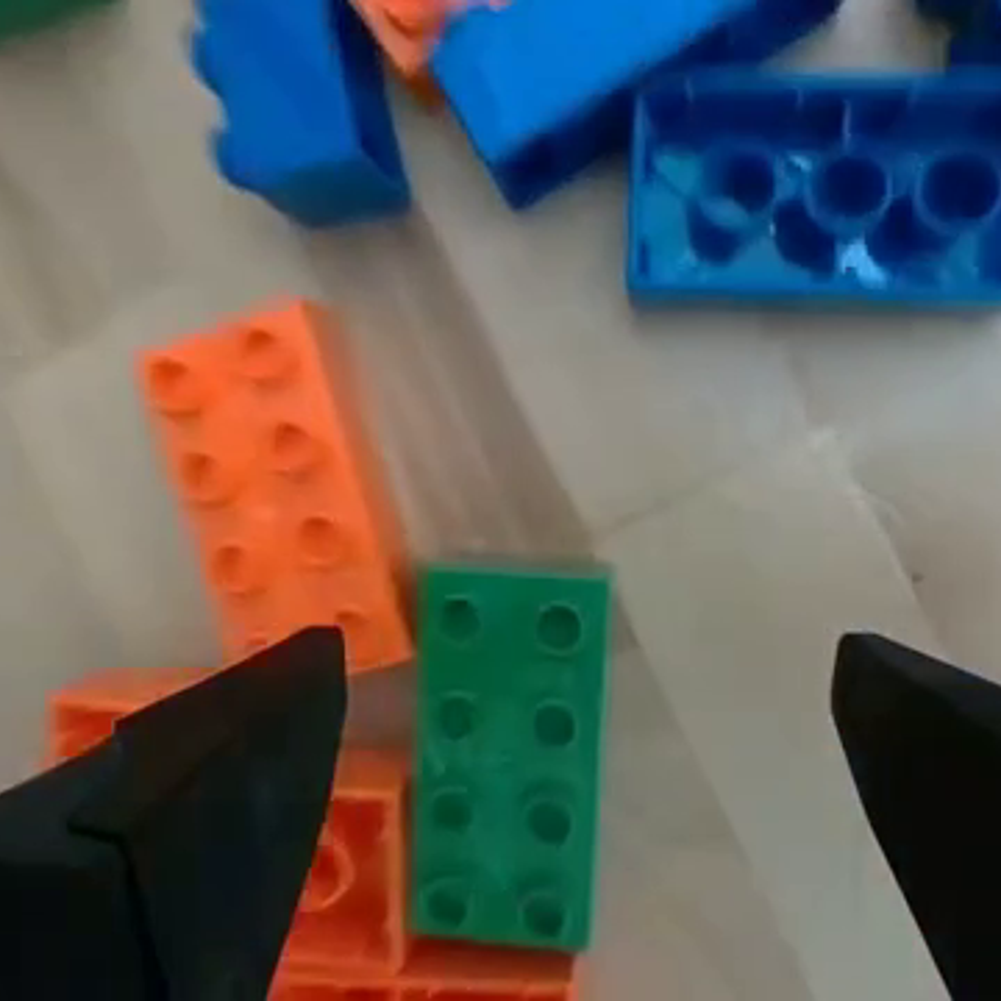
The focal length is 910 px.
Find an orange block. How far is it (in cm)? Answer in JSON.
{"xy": [276, 487], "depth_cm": 15.1}
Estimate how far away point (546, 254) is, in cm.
16.1
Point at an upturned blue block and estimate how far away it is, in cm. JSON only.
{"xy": [855, 182], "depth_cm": 13.4}
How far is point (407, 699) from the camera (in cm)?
17.0
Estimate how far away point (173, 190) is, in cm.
17.0
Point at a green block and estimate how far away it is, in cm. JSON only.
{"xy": [510, 752], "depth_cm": 15.0}
